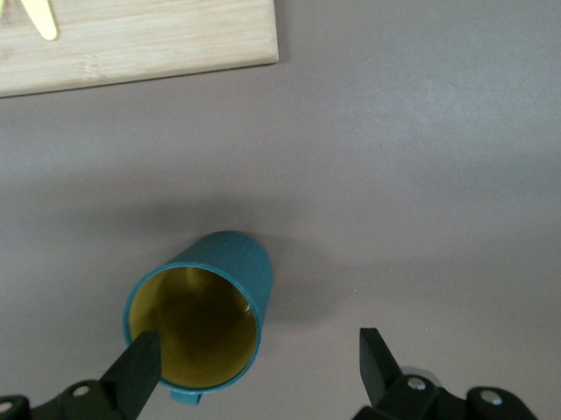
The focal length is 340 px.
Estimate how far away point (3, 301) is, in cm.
30.5
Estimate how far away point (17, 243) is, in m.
0.295
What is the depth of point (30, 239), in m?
0.294
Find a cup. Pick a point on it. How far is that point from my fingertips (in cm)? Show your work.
Where the fingertips would meet: pixel (260, 334), depth ~ 16.4 cm
Cup: pixel (205, 299), depth ~ 28.5 cm
Forward = object depth - fingertip depth = 28.5 - 16.4 = 12.1 cm
Right of the fingertips ~ -5.4 cm
Down from the fingertips ~ 1.5 cm
Straight-line distance = sqrt(forward**2 + right**2 + down**2) = sqrt(12.1**2 + (-5.4)**2 + 1.5**2) = 13.3 cm
